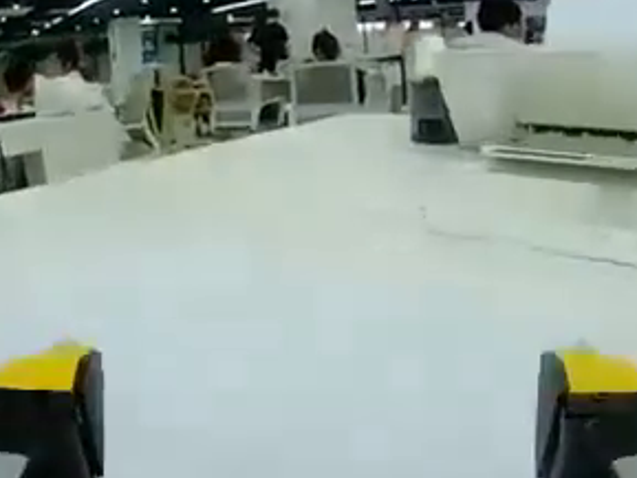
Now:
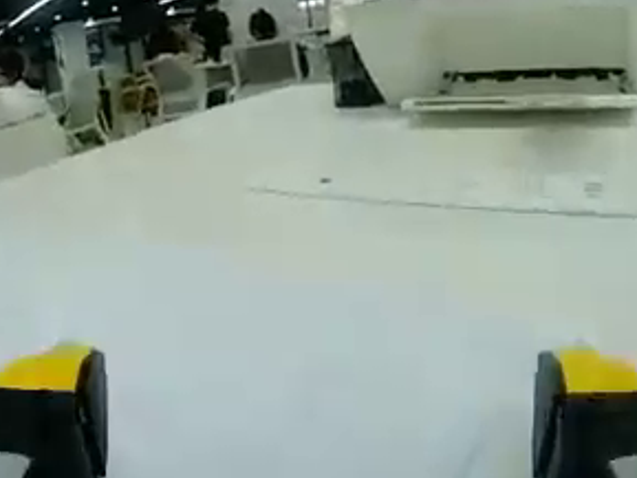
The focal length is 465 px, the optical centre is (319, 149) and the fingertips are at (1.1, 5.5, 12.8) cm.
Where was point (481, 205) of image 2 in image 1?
[544, 250]
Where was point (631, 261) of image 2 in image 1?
out of view
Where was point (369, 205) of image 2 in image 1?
[436, 240]
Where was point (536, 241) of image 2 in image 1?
[600, 286]
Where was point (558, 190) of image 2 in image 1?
[615, 243]
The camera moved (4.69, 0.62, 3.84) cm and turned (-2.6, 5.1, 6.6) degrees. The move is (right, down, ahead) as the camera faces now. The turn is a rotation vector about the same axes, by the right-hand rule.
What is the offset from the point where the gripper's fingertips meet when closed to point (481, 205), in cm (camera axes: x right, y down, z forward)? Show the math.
Match in image 1: (544, 250)
Lens distortion: too large to triangulate
Depth ≈ 27.1 cm
Right of the camera ≈ 9.9 cm
Down from the camera ≈ 3.4 cm
Offset = (right, down, depth) - fingertips = (9.9, 3.4, 27.1) - (1.1, 5.5, 12.8) = (8.8, -2.1, 14.3) cm
Between the fingers? no
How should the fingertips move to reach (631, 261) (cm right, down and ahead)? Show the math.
Match in image 1: out of view, so can't triangulate
Depth ≈ 17.4 cm
Right of the camera ≈ 14.4 cm
Down from the camera ≈ 5.1 cm
Offset = (right, down, depth) - fingertips = (14.4, 5.1, 17.4) - (1.1, 5.5, 12.8) = (13.3, -0.4, 4.6) cm
Between the fingers? no
